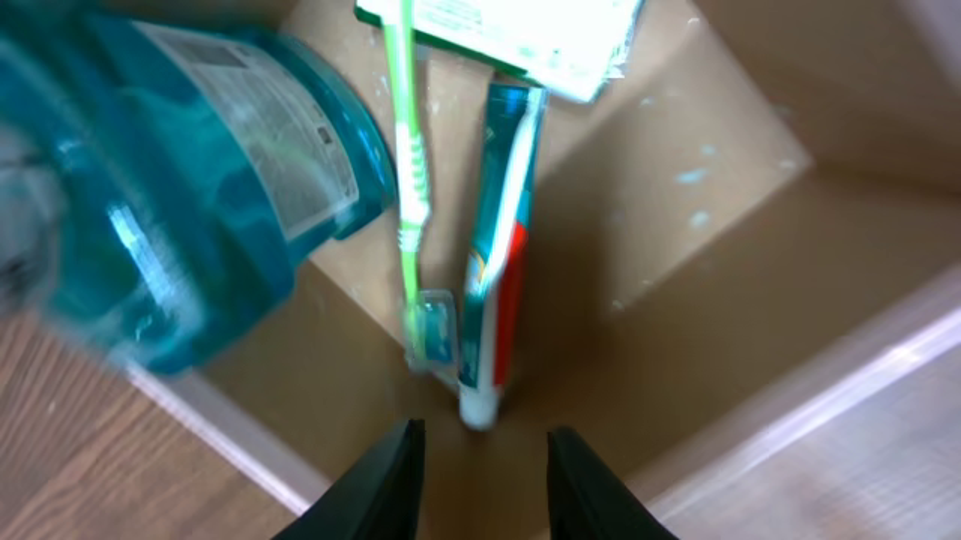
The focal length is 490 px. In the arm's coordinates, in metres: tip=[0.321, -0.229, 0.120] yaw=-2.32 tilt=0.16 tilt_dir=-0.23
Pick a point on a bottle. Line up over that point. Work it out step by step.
Bottle: pixel (195, 158)
Going straight down, the gripper lands at: (500, 280)
Error right in the picture ≈ -0.055 m
Error up in the picture ≈ 0.053 m
Picture right, in the arm's axes = (cos(yaw), sin(yaw)) = (cos(-2.32), sin(-2.32)) = (-0.681, -0.732)
Picture up, in the arm's axes = (-sin(yaw), cos(yaw)) = (0.732, -0.681)
Move = error right × picture right + error up × picture up = -0.055 × (-0.681, -0.732) + 0.053 × (0.732, -0.681) = (0.076, 0.004) m
New position = tip + move = (0.321, -0.229) + (0.076, 0.004) = (0.397, -0.225) m
Length of the move = √(0.076² + 0.004²) = 0.076 m
Already lined up (within 0.02 m)? 0.076 ≥ 0.02, so no
